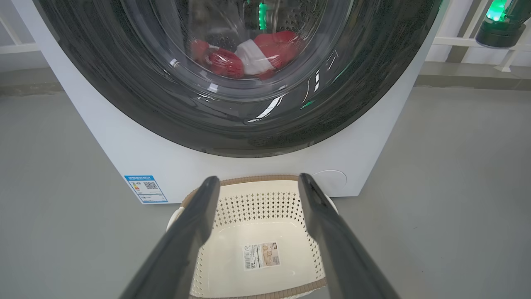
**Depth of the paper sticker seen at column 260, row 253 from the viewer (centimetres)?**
44.6 cm.

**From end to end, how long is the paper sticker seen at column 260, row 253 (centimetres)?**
That's around 7.6 cm.

